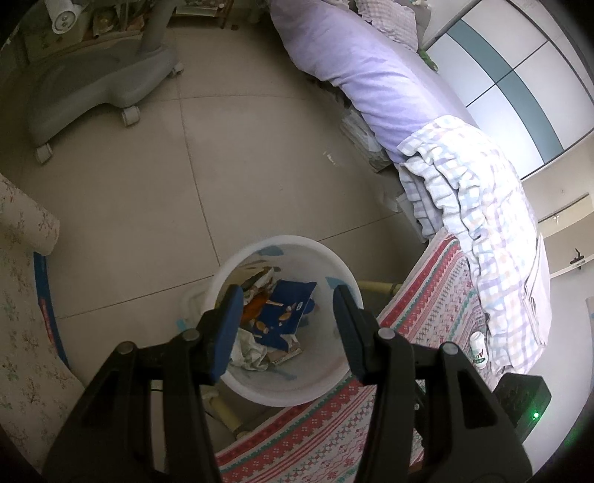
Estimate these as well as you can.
Locate a white round trash bin with one point. If it isn't there, say null.
[345, 277]
Could you estimate how far the spot at pixel [338, 145] is from the camera?
Roughly 826 mm
Give the pixel coordinates of a blue snack package. If it isn't there, say null.
[286, 308]
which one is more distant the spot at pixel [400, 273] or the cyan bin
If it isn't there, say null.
null
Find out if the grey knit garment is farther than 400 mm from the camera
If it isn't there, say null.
null
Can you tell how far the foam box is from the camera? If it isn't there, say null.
null
